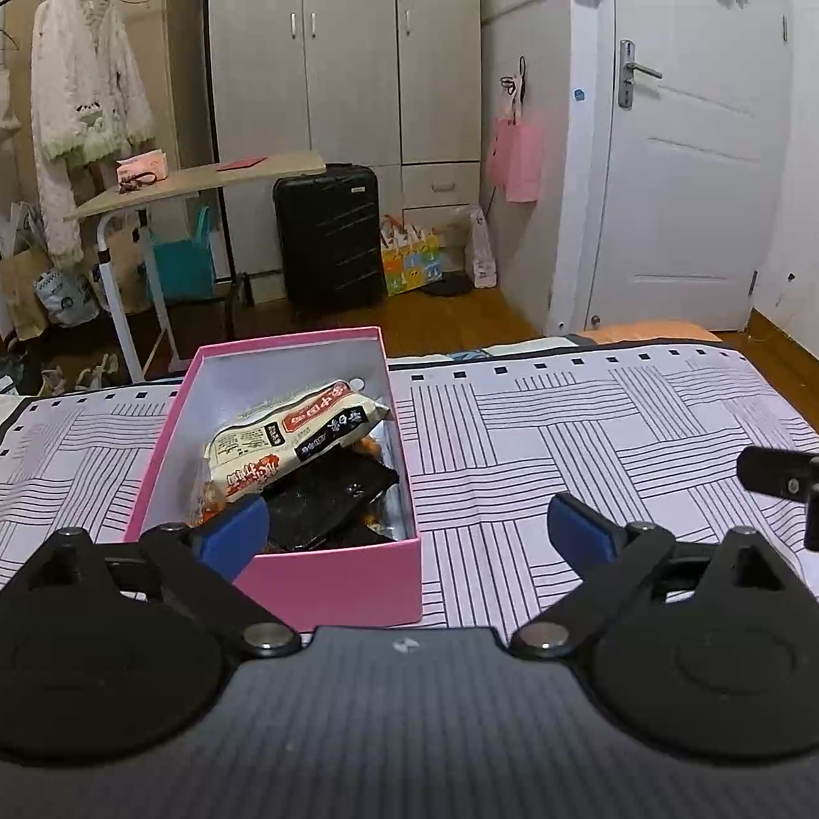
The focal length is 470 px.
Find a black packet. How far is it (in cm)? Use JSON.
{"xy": [325, 496], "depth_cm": 34.9}
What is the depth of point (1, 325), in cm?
131.8
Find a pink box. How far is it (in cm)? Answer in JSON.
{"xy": [366, 584], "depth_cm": 28.6}
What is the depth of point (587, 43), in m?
0.99
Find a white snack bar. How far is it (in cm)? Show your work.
Position in the image: (251, 453)
Edges: (210, 474), (361, 395)
Size in the image = √((361 − 210)² + (474 − 395)²) = 170 px
True size ≈ 13.8 cm
Distance = focal length × true size ÷ size in the image = 470 × 13.8 ÷ 170 = 38.2 cm
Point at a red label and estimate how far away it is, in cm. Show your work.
Position in the image: (300, 416)
Edges: (284, 428), (348, 385)
Size in the image = √((348 − 284)² + (428 − 385)²) = 77 px
True size ≈ 6.4 cm
Distance = focal length × true size ÷ size in the image = 470 × 6.4 ÷ 77 = 39.1 cm
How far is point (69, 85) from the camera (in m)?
0.86
